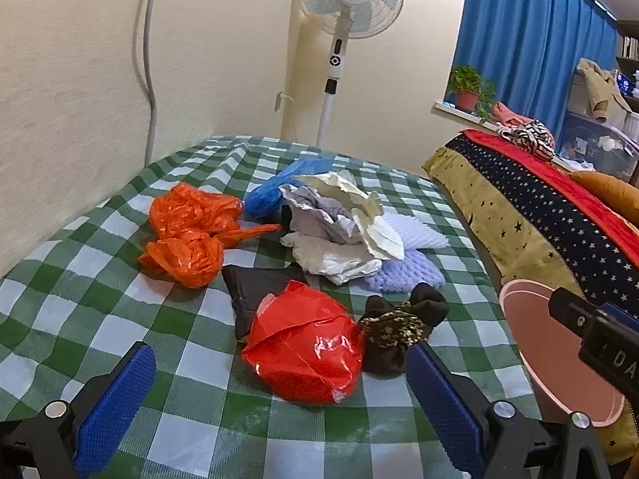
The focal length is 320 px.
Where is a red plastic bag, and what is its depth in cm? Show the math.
Location: (303, 346)
Opposite edges: (252, 325), (361, 367)
Size in the image = √((361 − 252)² + (367 − 325)²) = 117 px
Actual size ≈ 7.2 cm
Depth = focal length × actual size ÷ size in the image = 320 × 7.2 ÷ 117 = 19.7 cm
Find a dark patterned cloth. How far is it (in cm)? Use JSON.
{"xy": [400, 331], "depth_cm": 19.5}
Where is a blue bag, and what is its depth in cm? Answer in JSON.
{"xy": [272, 192], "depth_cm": 31.5}
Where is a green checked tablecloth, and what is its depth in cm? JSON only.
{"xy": [180, 433], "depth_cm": 14.5}
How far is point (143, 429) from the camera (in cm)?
14.1
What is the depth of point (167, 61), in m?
0.366
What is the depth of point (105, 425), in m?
0.067
